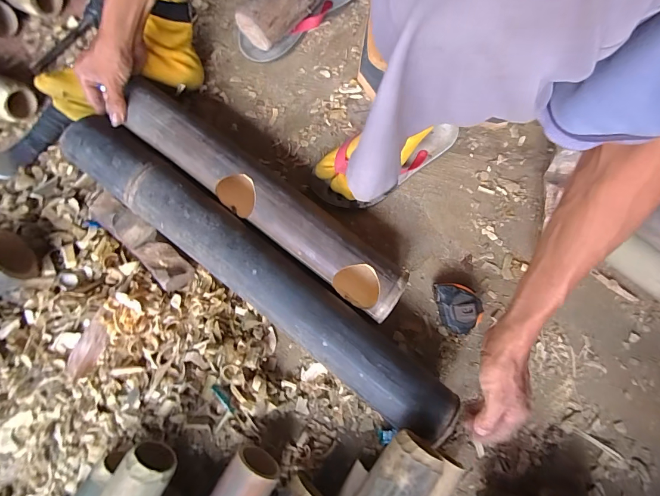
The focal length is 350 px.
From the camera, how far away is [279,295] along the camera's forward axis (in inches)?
17.39

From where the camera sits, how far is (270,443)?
47.9 cm

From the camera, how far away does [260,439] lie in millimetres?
480

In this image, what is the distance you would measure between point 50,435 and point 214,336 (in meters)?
0.23

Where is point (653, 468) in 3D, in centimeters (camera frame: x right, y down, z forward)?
(42.9, 29.1, 46.6)

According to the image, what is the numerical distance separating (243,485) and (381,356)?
8.30 inches

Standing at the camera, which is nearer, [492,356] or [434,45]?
[434,45]

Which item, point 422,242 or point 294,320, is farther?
point 422,242

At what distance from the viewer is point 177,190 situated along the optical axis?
1.495ft

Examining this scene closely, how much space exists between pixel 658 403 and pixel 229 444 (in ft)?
1.94

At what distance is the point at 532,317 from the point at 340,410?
0.28 meters

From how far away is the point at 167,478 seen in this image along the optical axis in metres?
0.40

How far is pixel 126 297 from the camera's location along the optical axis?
18.68 inches

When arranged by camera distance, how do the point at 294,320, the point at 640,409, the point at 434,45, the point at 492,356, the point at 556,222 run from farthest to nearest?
the point at 640,409
the point at 294,320
the point at 492,356
the point at 556,222
the point at 434,45

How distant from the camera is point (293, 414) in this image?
487 millimetres

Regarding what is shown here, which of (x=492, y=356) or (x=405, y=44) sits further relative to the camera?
(x=492, y=356)

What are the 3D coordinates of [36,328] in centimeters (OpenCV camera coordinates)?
(-37.1, 10.1, 46.6)

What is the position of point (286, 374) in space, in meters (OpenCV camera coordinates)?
(-0.059, 0.173, 0.498)

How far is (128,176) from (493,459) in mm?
600

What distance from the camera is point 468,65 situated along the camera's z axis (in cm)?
13.6

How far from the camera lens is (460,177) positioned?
1.795 ft

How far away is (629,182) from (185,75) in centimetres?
55.4

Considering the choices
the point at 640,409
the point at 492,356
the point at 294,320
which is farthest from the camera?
the point at 640,409
